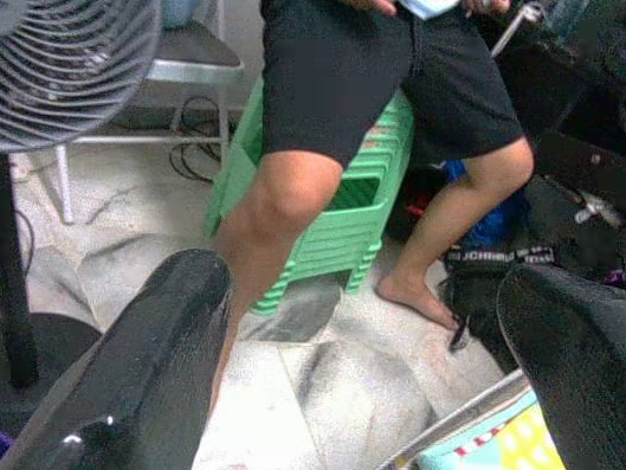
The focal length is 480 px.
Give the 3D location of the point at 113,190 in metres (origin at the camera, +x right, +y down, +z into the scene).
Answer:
(-0.504, -0.113, 1.254)

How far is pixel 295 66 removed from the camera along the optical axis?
0.71 meters

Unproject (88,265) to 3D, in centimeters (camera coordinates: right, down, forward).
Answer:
(-48.0, 6.7, 106.0)

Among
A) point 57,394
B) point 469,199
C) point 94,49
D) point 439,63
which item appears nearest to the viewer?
point 57,394

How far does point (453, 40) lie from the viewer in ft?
2.89

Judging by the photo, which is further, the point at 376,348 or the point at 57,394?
the point at 376,348

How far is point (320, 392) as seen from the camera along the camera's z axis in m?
1.01

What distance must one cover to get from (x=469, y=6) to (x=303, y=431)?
34.08 inches

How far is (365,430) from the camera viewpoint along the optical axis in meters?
0.97

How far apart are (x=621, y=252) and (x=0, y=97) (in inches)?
48.71

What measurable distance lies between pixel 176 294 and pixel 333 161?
2.044 ft

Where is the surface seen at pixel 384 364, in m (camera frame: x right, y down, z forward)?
(0.169, 0.304, 1.120)

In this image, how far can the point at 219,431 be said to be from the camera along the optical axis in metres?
0.89

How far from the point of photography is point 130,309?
0.08 m

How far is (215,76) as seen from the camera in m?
1.07

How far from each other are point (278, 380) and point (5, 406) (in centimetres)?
47.0

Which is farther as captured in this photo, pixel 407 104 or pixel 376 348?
pixel 376 348

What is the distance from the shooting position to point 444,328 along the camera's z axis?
1.27 m

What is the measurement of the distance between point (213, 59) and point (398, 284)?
68.1 cm

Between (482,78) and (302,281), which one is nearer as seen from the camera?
(482,78)

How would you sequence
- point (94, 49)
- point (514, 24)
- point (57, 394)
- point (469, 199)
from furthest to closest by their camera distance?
point (514, 24)
point (469, 199)
point (94, 49)
point (57, 394)

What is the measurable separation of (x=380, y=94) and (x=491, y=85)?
1.004 ft

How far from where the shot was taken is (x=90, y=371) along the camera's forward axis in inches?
2.48
